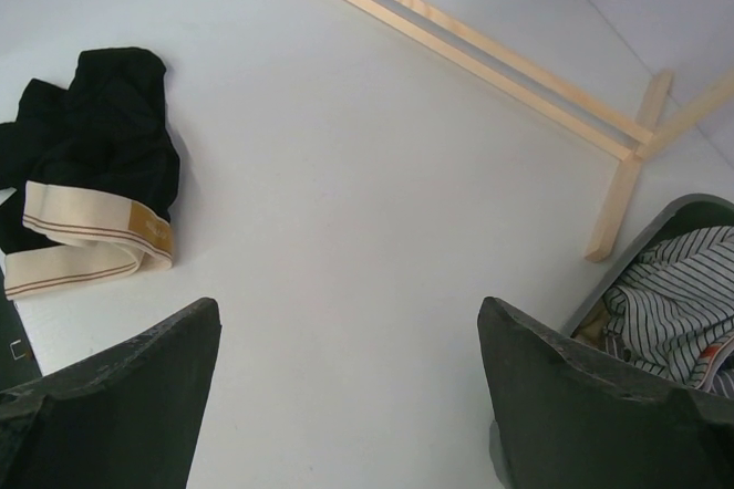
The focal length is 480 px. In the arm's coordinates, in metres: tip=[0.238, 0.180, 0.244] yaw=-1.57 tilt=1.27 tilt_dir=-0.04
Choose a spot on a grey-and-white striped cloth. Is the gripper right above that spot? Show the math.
Grey-and-white striped cloth: at (714, 290)
Going straight down, the gripper lands at: (310, 384)
Error right in the picture ~ 0.296 m
Error up in the picture ~ 0.064 m
Picture right, in the arm's axes = (cos(yaw), sin(yaw)) = (cos(-1.57), sin(-1.57)) = (0.001, -1.000)
Picture up, in the arm's axes = (-sin(yaw), cos(yaw)) = (1.000, 0.001)
Move = error right * picture right + error up * picture up = 0.296 * (0.001, -1.000) + 0.064 * (1.000, 0.001) = (0.064, -0.296) m
Target = tip + move = (0.238, 0.180) + (0.064, -0.296) = (0.302, -0.116) m
Distance to move = sqrt(0.064**2 + (-0.296)**2) = 0.303 m
Lined up (within 0.02 m)? 0.303 >= 0.02, so no
